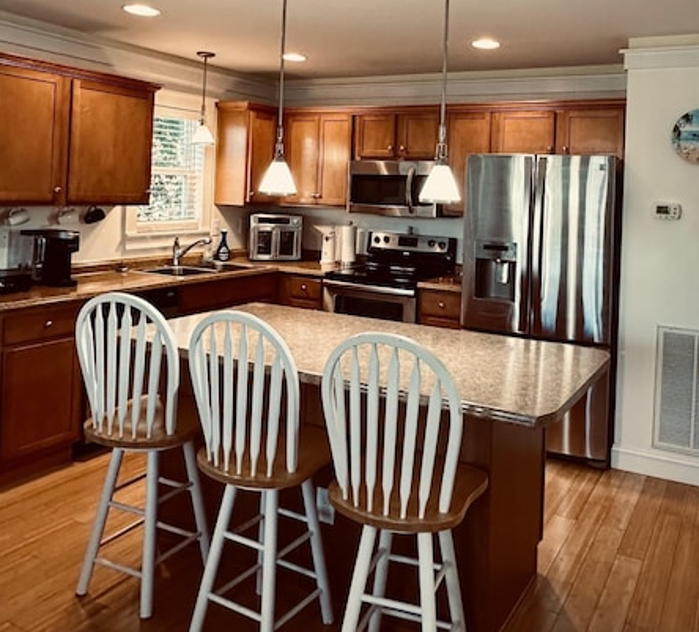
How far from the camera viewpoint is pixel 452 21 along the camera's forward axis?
4024 millimetres

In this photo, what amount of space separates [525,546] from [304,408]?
3.12 ft

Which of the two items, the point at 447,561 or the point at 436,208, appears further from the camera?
the point at 436,208

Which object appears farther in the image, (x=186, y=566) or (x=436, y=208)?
(x=436, y=208)

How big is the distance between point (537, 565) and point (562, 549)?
25cm

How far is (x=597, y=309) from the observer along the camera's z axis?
4.36 m

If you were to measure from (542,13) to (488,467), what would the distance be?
2.35 m

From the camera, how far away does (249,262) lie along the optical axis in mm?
6011

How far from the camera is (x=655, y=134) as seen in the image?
168 inches

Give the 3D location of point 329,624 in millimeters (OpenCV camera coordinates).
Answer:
(-67, 1047, 2662)

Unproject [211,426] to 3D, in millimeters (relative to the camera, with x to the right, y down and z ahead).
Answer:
(-415, 332, 2388)

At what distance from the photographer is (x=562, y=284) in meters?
4.44

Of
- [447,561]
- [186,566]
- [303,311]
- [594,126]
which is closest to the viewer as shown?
[447,561]

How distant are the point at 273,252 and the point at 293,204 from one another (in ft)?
1.33

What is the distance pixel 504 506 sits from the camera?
261 centimetres

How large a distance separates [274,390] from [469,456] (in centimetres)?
68

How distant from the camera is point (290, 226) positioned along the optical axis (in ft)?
20.1

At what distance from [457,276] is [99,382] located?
3.32 meters

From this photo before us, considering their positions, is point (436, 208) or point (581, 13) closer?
point (581, 13)

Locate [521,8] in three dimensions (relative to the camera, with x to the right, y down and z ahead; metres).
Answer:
(0.78, -1.39, 3.74)

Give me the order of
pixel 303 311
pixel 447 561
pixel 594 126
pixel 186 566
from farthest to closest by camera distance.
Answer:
pixel 594 126 > pixel 303 311 > pixel 186 566 > pixel 447 561

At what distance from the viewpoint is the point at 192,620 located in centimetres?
255

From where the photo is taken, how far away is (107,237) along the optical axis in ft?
16.8
